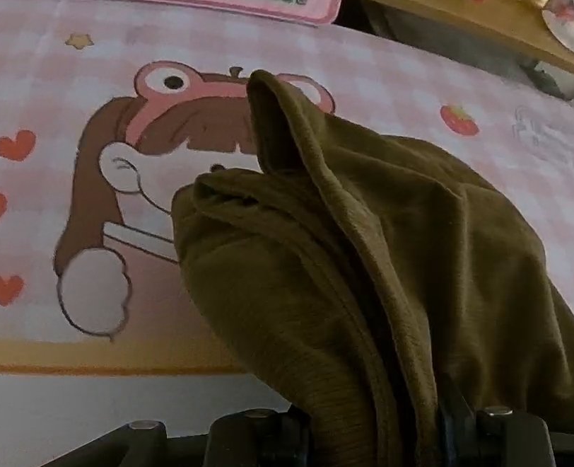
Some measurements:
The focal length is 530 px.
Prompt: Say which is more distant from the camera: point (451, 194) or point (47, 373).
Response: point (47, 373)

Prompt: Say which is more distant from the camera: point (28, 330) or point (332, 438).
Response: point (28, 330)

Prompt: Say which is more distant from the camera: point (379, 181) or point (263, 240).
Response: point (379, 181)

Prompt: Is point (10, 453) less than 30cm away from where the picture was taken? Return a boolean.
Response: true

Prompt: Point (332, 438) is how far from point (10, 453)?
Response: 13.9cm

